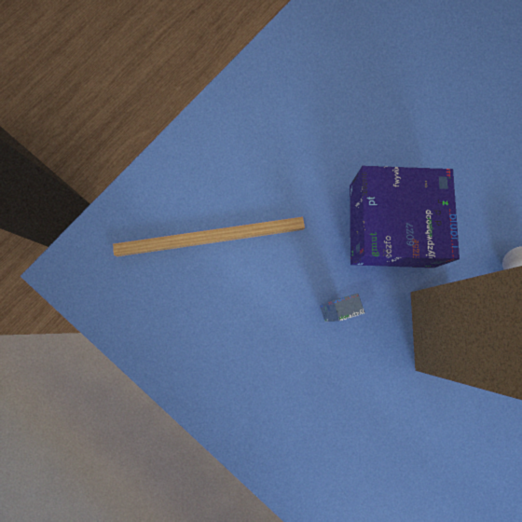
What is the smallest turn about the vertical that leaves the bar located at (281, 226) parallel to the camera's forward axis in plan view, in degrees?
81 degrees
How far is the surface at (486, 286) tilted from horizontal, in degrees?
90 degrees
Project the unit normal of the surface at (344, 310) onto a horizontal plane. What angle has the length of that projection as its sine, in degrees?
0 degrees
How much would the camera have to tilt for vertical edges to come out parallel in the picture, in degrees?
79 degrees
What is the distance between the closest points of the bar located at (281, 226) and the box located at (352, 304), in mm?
97 millimetres
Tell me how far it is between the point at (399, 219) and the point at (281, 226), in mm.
137 millimetres
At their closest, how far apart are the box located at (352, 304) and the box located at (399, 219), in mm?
46 millimetres
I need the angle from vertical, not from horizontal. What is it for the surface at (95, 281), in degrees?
90 degrees
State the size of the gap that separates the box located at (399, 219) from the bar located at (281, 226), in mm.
59 millimetres
